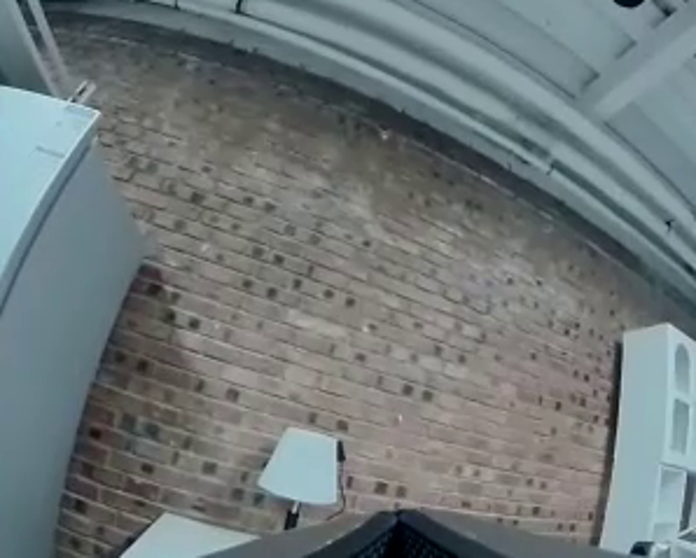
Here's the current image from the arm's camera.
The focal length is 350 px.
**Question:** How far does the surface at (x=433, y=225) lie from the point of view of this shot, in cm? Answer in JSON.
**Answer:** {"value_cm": 141.0}

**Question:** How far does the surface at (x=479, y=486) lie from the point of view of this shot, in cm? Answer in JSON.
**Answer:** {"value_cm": 109.2}

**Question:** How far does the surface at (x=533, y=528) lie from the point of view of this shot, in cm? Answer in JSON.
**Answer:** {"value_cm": 108.0}

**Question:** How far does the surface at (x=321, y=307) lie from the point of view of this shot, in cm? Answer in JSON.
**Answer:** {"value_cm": 117.5}

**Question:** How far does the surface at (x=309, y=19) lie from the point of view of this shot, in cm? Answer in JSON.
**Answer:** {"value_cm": 125.2}

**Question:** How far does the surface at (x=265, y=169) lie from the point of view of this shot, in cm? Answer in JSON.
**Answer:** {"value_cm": 129.8}

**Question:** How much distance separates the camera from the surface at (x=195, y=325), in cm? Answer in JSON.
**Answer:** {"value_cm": 105.4}

